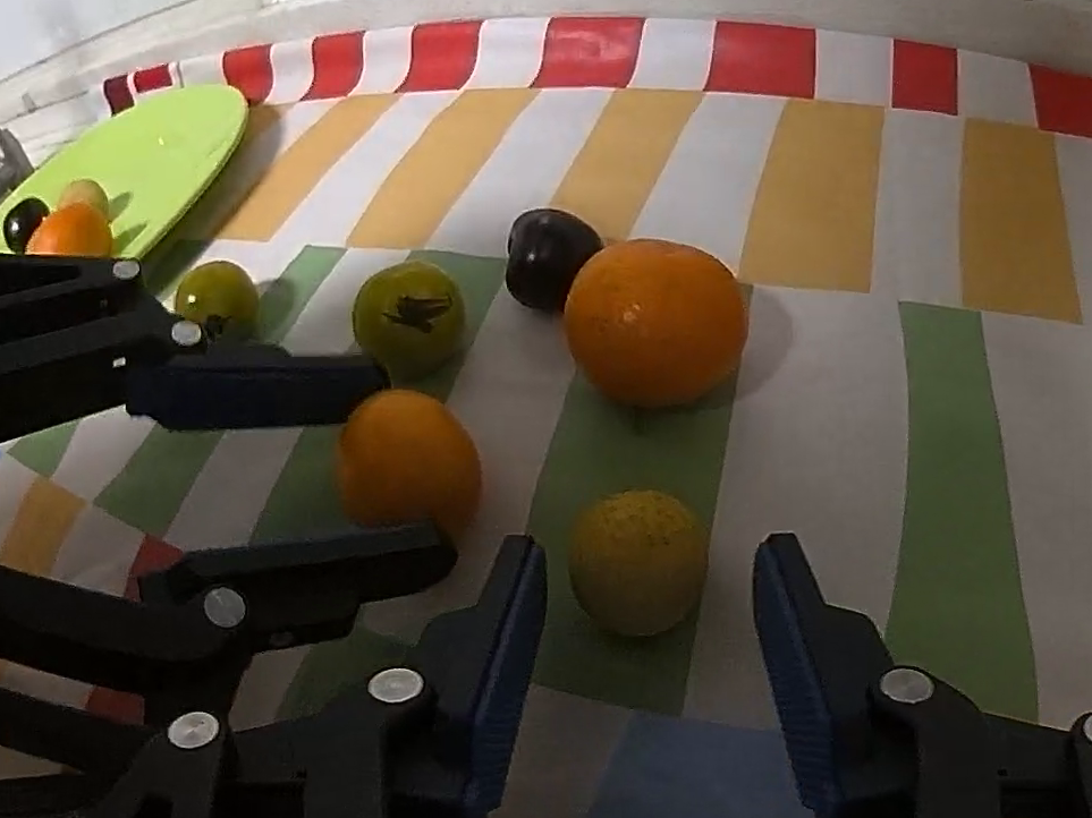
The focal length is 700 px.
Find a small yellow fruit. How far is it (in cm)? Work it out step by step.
Location: (640, 559)
Opposite edges: (638, 490), (638, 638)
Size in pixels = 638 − 490 = 148 px
Actual size ≈ 2.6 cm
Distance = focal length × actual size / size in pixels = 700 × 2.6 / 148 = 12.3 cm
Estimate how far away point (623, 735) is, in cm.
11.3
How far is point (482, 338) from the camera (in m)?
0.18
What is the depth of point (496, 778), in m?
0.07
